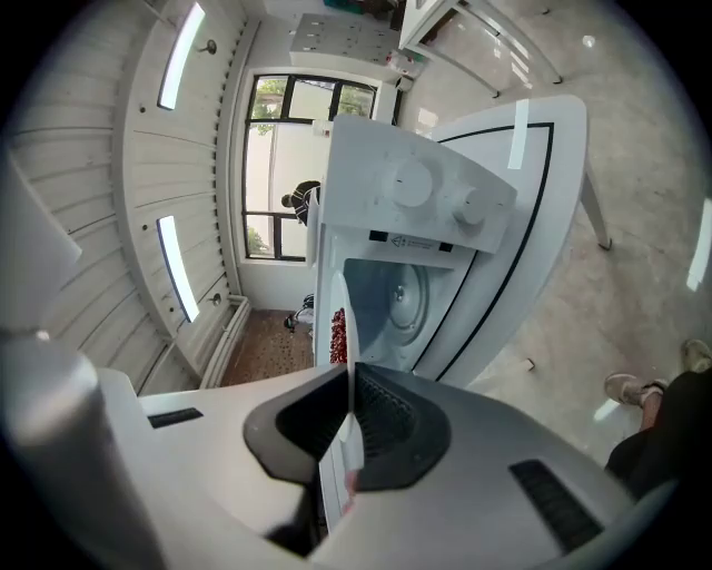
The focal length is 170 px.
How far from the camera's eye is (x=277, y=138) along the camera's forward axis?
2.211 metres

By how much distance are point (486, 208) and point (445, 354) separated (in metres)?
0.285

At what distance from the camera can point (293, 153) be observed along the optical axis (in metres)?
2.402

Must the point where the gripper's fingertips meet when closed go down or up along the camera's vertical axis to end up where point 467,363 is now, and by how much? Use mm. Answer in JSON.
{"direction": "down", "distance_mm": 93}

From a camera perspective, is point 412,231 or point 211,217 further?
point 211,217

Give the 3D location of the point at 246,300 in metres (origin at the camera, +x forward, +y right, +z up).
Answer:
(3.095, -2.253, -0.333)

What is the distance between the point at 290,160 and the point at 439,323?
11.072ft

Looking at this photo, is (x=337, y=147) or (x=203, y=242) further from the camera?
(x=203, y=242)

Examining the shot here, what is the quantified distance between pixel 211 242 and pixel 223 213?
0.535m

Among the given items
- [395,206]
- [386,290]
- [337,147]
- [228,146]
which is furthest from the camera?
[228,146]

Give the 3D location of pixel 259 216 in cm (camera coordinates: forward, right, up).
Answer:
(285.1, -185.0, 129.2)

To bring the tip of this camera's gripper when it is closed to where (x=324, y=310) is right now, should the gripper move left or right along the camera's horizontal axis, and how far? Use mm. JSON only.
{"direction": "left", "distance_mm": 43}

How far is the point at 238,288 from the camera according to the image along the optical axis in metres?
3.093

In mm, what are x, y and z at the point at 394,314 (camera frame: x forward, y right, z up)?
(446, 103, -83)

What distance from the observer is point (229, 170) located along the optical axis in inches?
82.75

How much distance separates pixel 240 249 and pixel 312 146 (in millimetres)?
2339

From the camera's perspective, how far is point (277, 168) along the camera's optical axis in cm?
249.6

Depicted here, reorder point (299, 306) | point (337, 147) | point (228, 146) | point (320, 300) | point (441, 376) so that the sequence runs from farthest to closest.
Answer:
point (299, 306) > point (228, 146) > point (441, 376) > point (320, 300) > point (337, 147)

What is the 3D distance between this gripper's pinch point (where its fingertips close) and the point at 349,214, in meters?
0.127

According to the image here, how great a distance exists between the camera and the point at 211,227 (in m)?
2.247

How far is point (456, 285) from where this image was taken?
0.902 feet

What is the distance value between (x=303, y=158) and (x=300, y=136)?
402mm

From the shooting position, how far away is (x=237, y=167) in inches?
85.49

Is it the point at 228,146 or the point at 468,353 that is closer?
the point at 468,353

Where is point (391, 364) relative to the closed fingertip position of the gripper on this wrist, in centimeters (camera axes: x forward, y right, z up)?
(28.9, 9.5, -15.0)

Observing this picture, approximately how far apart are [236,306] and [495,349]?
4.053m

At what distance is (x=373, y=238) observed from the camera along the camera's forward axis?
198 mm
